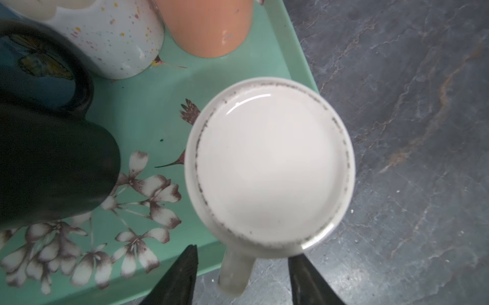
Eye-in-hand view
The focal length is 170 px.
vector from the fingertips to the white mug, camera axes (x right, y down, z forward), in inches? (0.5, -1.7, -0.7)
